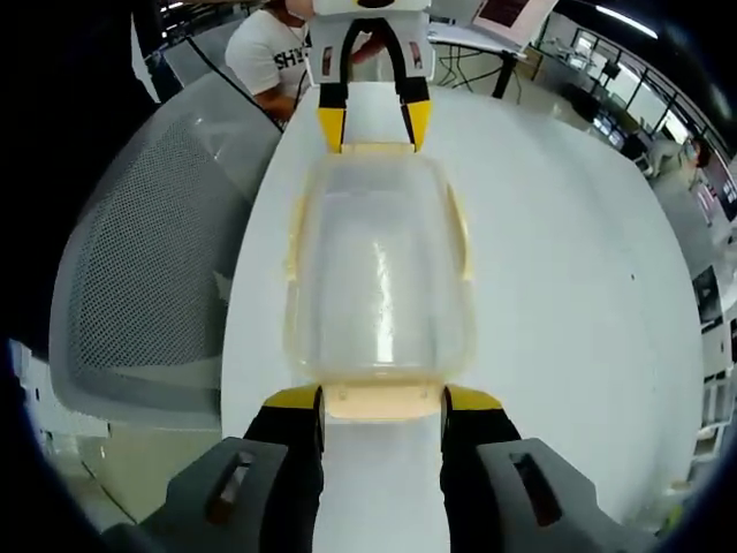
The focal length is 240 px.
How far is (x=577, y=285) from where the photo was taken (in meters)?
0.24

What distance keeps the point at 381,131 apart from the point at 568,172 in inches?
14.46

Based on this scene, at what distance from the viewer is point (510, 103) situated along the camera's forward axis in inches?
17.37

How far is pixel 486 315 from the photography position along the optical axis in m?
0.22

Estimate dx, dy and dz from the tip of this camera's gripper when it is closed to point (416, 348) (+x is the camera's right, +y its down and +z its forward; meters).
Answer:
(0.018, -0.003, 0.053)

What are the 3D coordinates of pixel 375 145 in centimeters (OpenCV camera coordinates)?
(-0.2, -11.2, 18.1)

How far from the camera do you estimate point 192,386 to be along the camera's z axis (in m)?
0.17

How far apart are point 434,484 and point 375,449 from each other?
0.219 feet

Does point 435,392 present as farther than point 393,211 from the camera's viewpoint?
No

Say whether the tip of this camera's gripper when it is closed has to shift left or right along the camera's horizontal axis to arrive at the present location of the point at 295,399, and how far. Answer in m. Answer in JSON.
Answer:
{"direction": "left", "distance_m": 0.045}

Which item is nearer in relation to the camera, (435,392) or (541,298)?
(435,392)

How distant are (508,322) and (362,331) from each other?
148 millimetres

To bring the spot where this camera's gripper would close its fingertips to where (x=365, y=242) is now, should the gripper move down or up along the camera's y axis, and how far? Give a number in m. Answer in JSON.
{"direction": "up", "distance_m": 0.089}

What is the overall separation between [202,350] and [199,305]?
48 mm

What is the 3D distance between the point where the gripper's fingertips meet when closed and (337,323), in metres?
0.07

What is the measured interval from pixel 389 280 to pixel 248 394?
170 mm

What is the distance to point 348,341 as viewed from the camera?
0.591 ft

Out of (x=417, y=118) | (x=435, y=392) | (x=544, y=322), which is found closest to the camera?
(x=435, y=392)

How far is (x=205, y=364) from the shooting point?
0.20 metres

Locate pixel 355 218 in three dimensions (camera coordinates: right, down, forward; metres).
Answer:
(-0.021, -0.059, 0.226)

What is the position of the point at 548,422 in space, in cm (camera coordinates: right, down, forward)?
(17.8, 14.8, 17.6)

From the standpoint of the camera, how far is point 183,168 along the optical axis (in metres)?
0.19

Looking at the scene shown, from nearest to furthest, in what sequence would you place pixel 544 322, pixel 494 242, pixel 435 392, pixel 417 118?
1. pixel 435 392
2. pixel 417 118
3. pixel 544 322
4. pixel 494 242

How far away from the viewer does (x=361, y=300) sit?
0.629 feet

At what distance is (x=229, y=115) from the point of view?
237mm

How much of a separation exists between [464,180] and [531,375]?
252 millimetres
